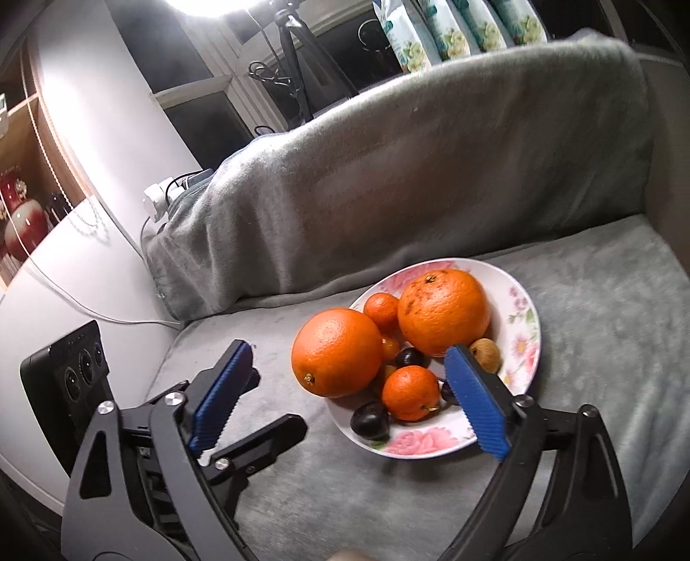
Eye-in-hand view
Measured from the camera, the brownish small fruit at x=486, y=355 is 152 millimetres away.
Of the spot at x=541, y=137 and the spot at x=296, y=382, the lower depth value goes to the spot at x=541, y=137.
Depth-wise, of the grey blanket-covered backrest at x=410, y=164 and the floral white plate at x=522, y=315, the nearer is the floral white plate.
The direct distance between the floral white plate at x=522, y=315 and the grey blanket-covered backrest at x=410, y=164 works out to 158 millimetres.
